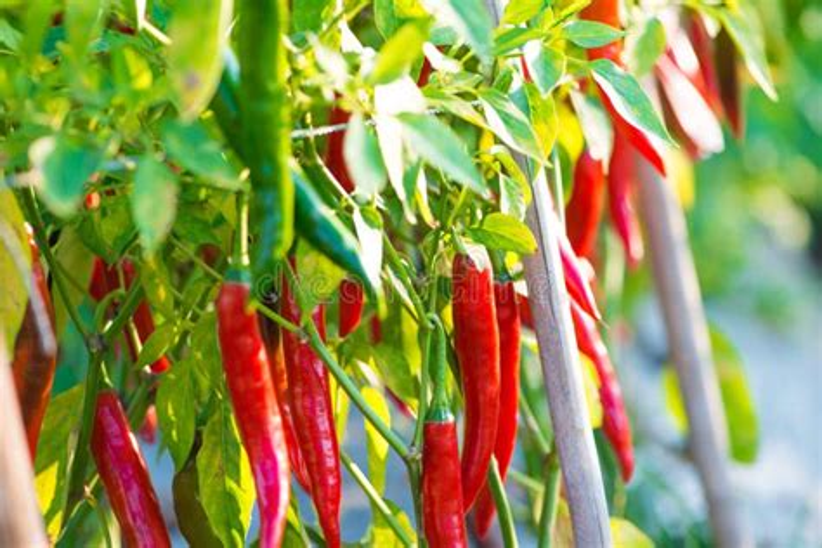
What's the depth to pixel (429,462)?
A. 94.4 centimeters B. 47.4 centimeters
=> A. 94.4 centimeters
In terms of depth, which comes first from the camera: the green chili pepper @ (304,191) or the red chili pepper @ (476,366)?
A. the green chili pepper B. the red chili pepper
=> A. the green chili pepper
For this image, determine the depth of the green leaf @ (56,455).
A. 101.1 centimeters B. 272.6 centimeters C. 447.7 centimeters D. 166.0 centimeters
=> A. 101.1 centimeters
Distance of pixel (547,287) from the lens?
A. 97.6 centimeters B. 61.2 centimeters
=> A. 97.6 centimeters
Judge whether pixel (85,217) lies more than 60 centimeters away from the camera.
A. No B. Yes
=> B. Yes
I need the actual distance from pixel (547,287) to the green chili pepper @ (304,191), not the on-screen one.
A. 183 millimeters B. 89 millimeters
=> A. 183 millimeters
